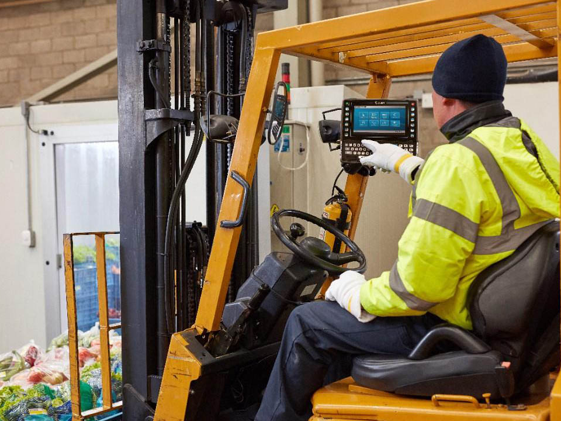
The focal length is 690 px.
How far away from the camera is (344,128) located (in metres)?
3.02

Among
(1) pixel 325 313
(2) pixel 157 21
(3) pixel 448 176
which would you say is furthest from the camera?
(2) pixel 157 21

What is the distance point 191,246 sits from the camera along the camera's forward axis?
12.1 feet

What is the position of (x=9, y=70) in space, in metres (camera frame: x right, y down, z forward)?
(-4.33, -2.24, 11.01)

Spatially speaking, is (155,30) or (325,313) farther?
(155,30)

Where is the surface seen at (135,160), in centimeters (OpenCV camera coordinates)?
(-74, -26, 354)

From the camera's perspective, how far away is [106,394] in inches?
153

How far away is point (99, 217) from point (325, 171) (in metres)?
2.87

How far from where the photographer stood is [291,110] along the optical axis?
5.89m

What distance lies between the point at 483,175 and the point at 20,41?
33.7 feet

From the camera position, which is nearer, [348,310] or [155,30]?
[348,310]

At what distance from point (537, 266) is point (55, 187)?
5.95 m

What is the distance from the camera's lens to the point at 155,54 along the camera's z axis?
3473 millimetres

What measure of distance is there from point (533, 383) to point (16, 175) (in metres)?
6.39

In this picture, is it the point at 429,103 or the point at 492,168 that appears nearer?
the point at 492,168

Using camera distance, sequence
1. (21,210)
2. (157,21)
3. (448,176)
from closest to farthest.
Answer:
(448,176), (157,21), (21,210)

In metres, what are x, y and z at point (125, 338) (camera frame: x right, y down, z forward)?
(-0.81, 0.67, 3.61)

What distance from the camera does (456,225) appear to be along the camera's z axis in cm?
215

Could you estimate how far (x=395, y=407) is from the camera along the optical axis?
2.33 metres

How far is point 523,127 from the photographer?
2.38 metres

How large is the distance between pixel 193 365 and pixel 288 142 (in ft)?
9.22

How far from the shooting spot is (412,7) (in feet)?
7.94

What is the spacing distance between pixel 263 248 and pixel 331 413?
2.87 meters
